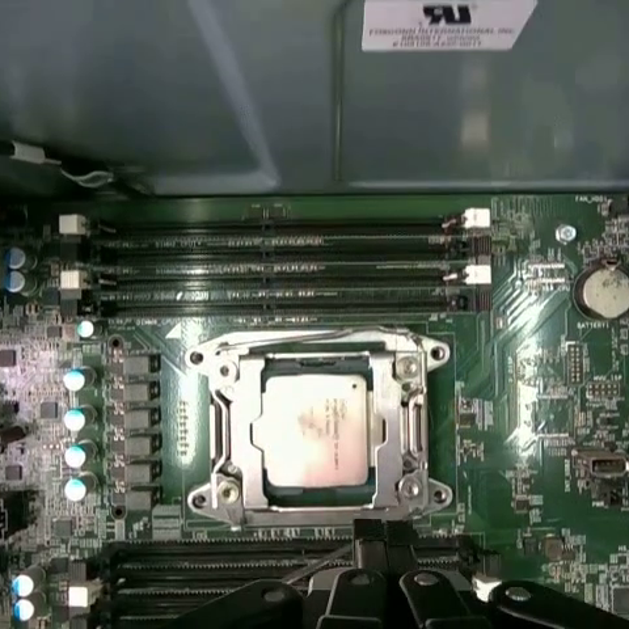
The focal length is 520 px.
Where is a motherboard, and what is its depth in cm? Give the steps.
Location: (177, 389)
Edge pixels: (303, 197), (303, 568)
Span in the image = 568 - 197 = 371 px
Physical span ≈ 14.4 cm
Distance = focal length * physical span / span in the image = 520 * 14.4 / 371 = 20.2 cm
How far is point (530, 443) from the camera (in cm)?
20.4
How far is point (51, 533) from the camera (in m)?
0.202
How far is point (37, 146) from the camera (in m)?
0.160
